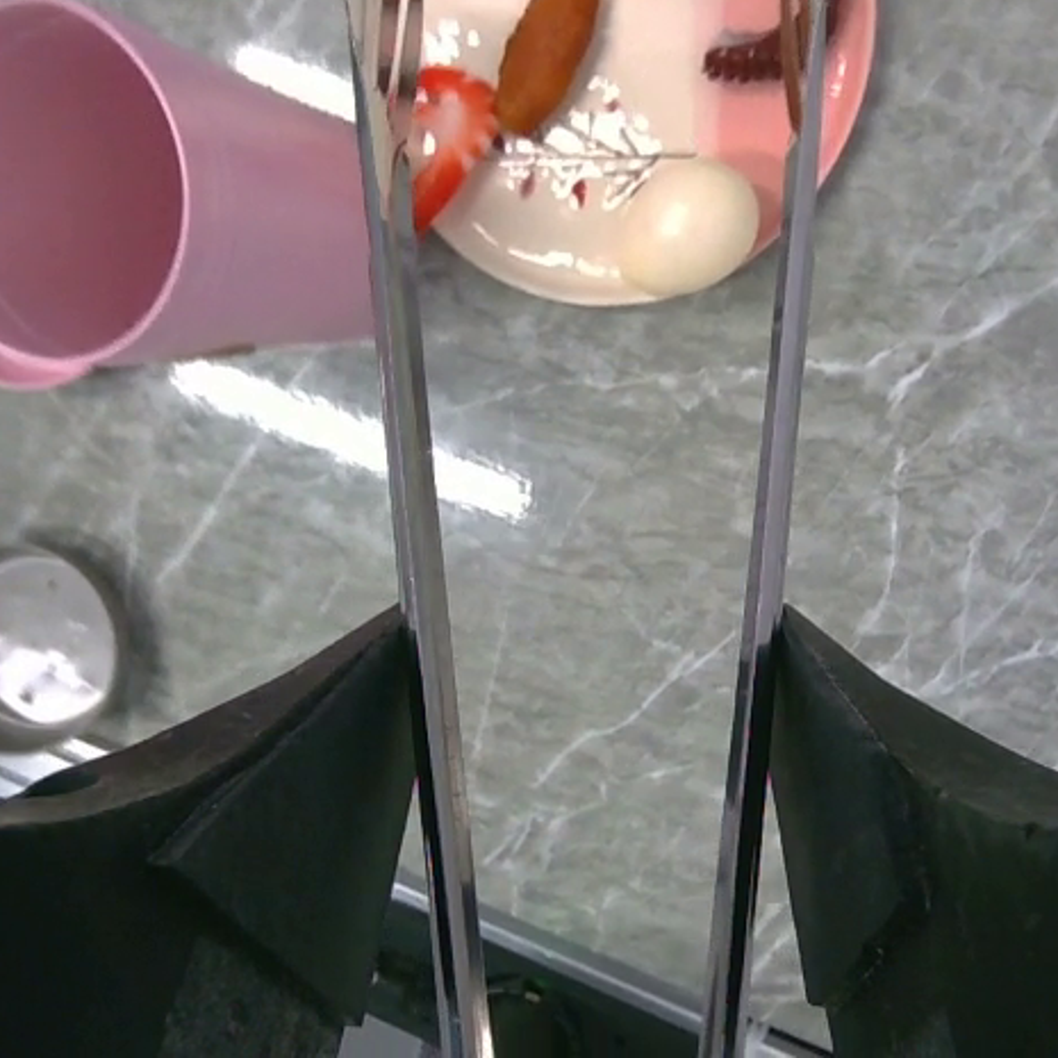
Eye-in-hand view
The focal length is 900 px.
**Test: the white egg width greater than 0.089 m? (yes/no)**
No

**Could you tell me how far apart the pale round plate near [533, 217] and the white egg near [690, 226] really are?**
0.079 m

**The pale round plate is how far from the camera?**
0.385 m

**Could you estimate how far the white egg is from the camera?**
0.342 m

